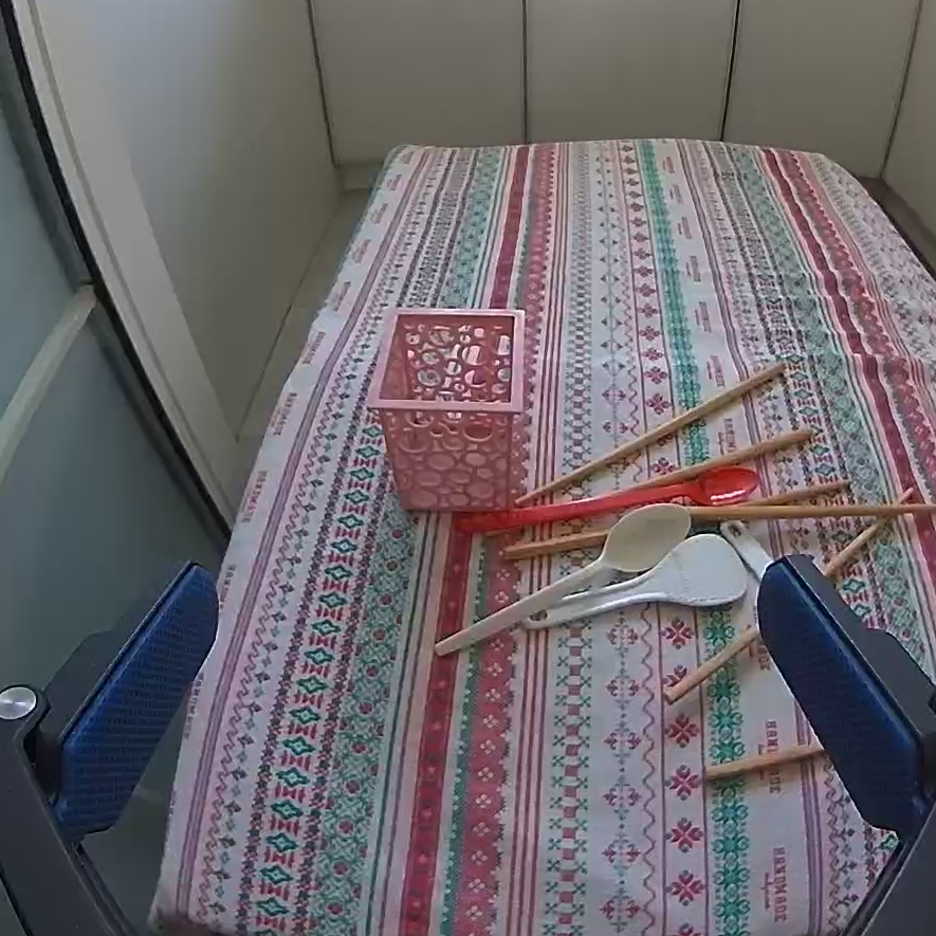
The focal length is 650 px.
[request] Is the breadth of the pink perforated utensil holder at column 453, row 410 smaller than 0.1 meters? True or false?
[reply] True
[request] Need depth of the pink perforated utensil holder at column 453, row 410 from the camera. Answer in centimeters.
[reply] 32.2 centimeters
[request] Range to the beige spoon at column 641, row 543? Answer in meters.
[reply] 0.366 meters
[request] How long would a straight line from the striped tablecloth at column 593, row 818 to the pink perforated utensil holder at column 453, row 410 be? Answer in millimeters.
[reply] 217 millimeters
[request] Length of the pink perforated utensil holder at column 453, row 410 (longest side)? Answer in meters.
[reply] 0.119 meters
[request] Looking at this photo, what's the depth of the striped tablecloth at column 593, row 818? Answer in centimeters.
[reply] 26.0 centimeters
